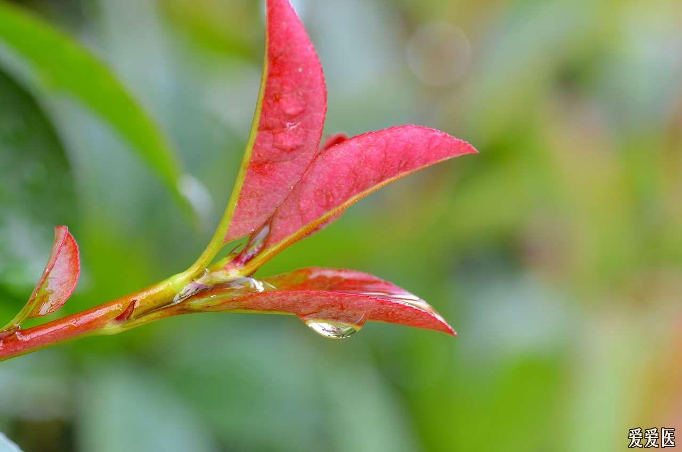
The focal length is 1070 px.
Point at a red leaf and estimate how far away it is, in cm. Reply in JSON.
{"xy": [323, 298], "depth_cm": 10.2}
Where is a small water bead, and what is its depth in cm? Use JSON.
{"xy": [333, 329], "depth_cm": 11.1}
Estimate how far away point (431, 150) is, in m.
0.108
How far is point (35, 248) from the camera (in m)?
0.139
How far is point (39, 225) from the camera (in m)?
0.142
